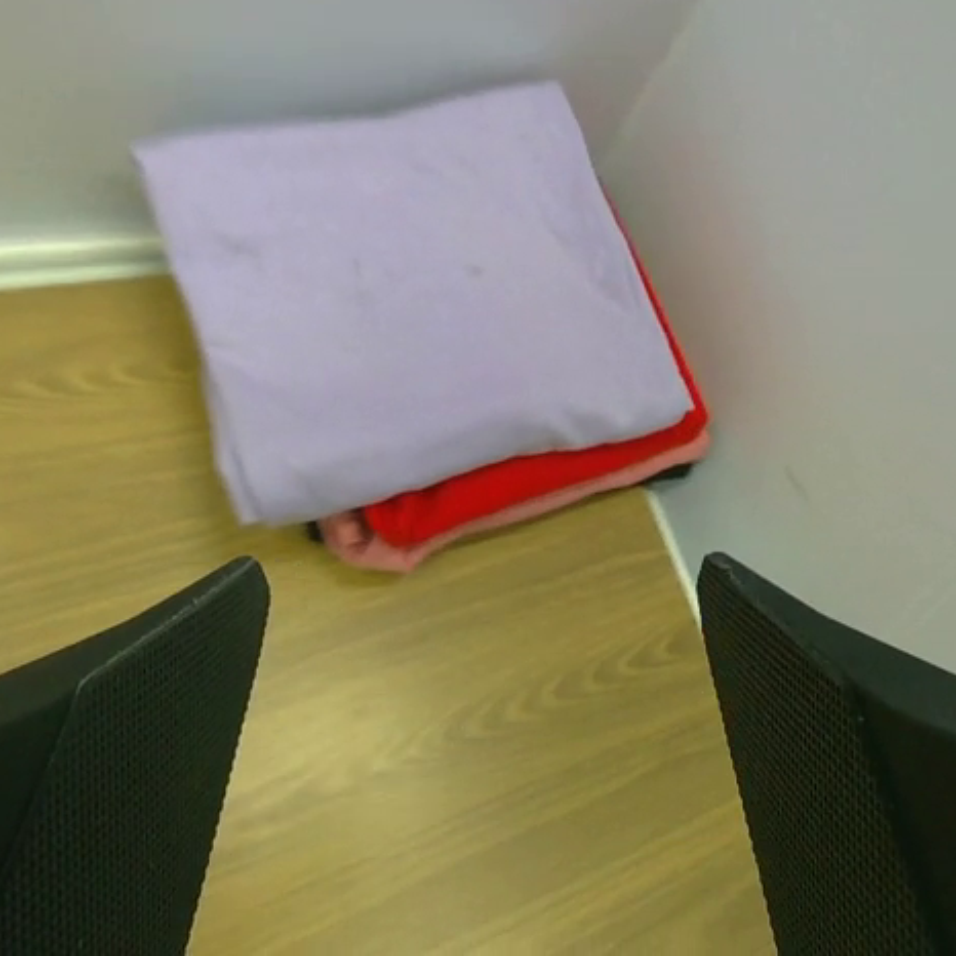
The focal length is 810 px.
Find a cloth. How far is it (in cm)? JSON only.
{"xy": [415, 294], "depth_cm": 38.7}
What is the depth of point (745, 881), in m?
0.435
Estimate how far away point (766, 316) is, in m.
0.457
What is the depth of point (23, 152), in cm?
38.8
